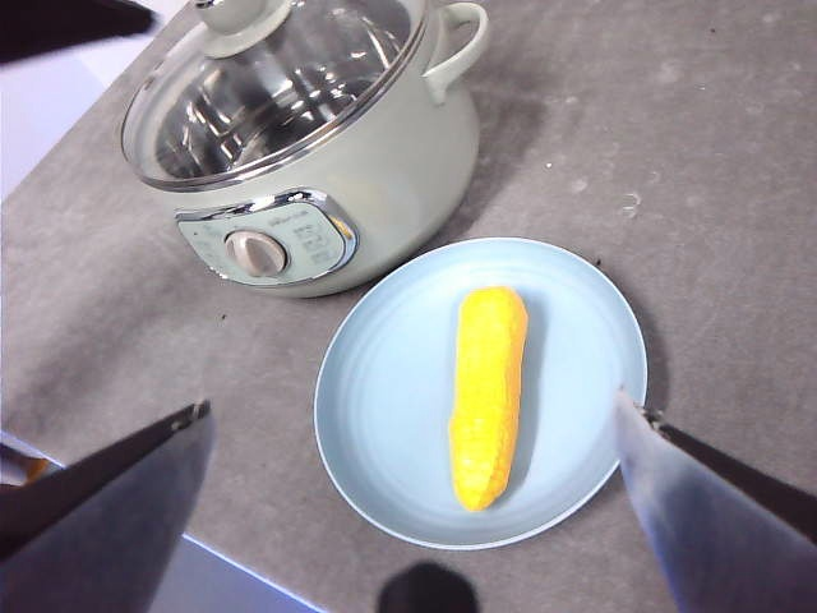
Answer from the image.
**Question:** In this photo, is the gripper on the left or the right side of the light-blue plate at (384, 395)?
A) left
B) right
**Answer:** B)

**Question:** To avoid a collision with the corn, should the gripper sidestep left or right?
A) right
B) left
**Answer:** B)

**Question:** In the image, which vertical direction moves the gripper away from the corn?
A) down
B) up
**Answer:** B)

